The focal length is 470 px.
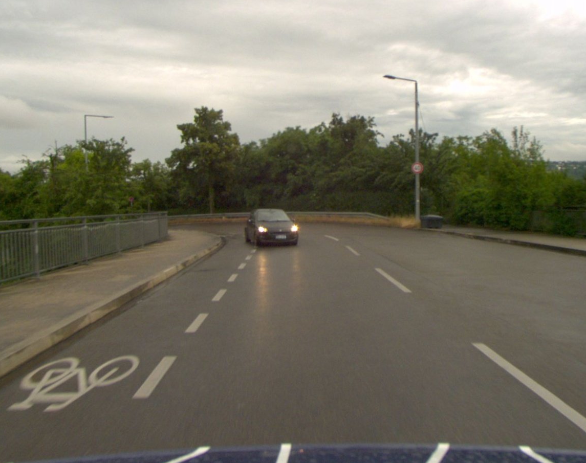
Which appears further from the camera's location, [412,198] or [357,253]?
[412,198]

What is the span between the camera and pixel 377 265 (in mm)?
12362

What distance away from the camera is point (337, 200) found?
122 ft

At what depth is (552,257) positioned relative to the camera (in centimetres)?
1412

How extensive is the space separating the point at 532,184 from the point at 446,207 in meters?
19.6

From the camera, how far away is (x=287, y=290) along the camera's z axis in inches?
365

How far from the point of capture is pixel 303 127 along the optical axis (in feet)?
160

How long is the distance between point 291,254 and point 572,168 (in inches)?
1123

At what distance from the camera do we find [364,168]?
3489 centimetres

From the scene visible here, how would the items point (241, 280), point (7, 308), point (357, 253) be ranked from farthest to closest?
point (357, 253)
point (241, 280)
point (7, 308)

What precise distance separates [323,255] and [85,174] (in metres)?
17.5

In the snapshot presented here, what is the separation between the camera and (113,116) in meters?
32.6

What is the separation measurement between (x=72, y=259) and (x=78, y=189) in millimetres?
15660

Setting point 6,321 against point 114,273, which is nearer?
point 6,321

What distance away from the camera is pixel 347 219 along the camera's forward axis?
1276 inches

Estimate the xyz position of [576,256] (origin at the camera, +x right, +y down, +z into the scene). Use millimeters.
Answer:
(8223, 715, 13710)

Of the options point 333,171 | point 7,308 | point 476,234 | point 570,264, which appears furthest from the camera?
point 333,171

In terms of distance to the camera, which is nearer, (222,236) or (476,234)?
(476,234)

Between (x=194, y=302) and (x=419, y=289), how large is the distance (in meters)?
4.21

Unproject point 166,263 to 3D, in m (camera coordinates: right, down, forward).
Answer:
(-3.47, 0.87, 12.76)

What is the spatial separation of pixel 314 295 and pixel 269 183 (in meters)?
35.0

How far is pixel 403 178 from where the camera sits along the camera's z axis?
30.3 m

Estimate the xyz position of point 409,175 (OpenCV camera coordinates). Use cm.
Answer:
(716, -348, 2868)
